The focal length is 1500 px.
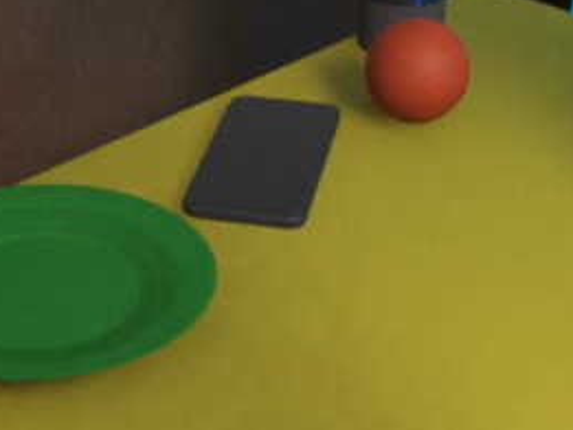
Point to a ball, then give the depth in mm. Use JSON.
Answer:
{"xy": [418, 71], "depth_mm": 932}

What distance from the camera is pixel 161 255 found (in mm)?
808

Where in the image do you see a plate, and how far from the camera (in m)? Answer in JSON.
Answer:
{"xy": [36, 281], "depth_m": 0.793}

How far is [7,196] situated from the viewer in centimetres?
84.9

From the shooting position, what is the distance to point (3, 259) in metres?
0.81

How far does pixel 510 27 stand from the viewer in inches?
43.79

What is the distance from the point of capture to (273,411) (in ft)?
2.34

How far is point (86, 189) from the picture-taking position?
2.809 feet

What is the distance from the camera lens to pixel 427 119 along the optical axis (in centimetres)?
95.6
